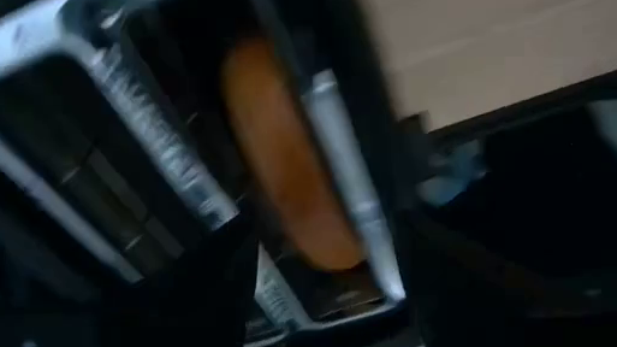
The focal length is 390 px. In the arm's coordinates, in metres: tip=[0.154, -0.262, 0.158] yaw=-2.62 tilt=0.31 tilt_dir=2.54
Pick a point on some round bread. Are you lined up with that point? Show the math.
Round bread: at (288, 176)
Going straight down, the gripper lands at: (321, 193)
Error right in the picture ≈ -0.011 m
Error up in the picture ≈ 0.007 m
Picture right, in the arm's axes = (cos(yaw), sin(yaw)) = (cos(-2.62), sin(-2.62)) = (-0.867, -0.498)
Picture up, in the arm's axes = (-sin(yaw), cos(yaw)) = (0.498, -0.867)
Move = error right × picture right + error up × picture up = -0.011 × (-0.867, -0.498) + 0.007 × (0.498, -0.867) = (0.013, -0.001) m
New position = tip + move = (0.154, -0.262) + (0.013, -0.001) = (0.167, -0.263) m
Length of the move = √(0.013² + (-0.001)²) = 0.013 m
Lined up (within 0.02 m)? 0.013 < 0.02, so yes
